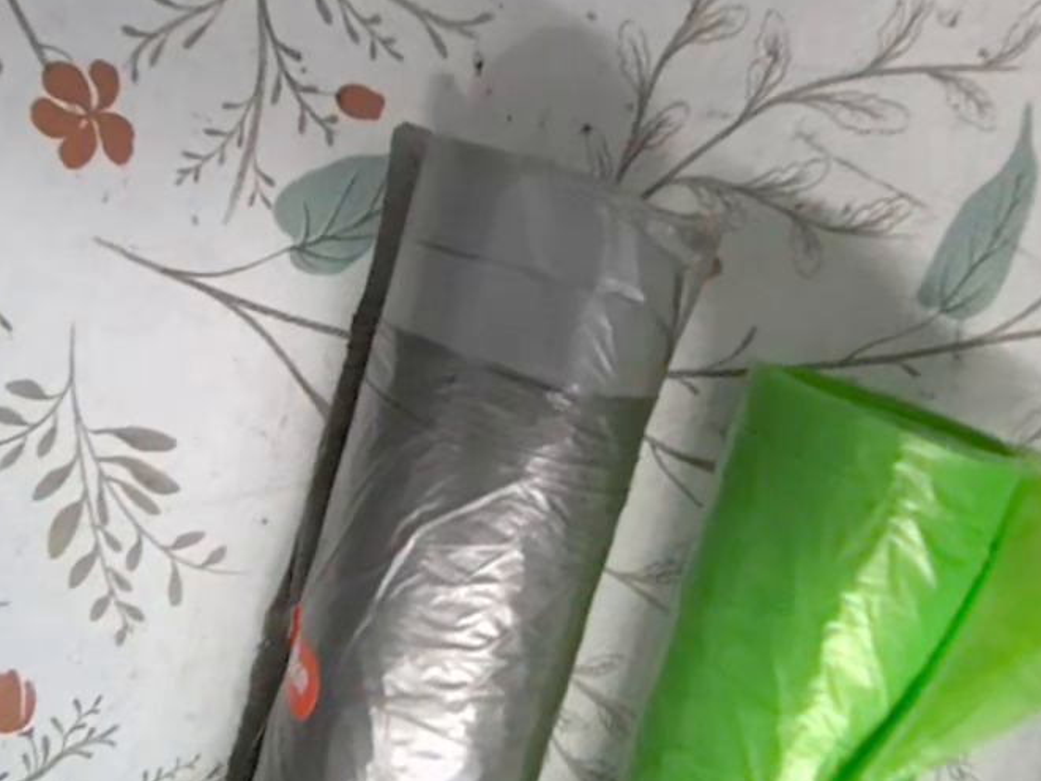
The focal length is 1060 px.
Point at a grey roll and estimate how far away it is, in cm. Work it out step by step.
Pixel: (549, 278)
Edges: (299, 609), (563, 693)
Size in the image = sqrt((563 - 299)^2 + (693 - 609)^2) = 277 px
Physical size ≈ 4.3 cm
Depth = focal length * physical size / size in the image = 1060 * 4.3 / 277 = 16.5 cm
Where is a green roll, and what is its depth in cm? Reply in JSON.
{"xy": [907, 594], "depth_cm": 15.1}
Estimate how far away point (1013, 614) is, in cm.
15.4
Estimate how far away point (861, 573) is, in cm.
15.1
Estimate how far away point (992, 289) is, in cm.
18.8
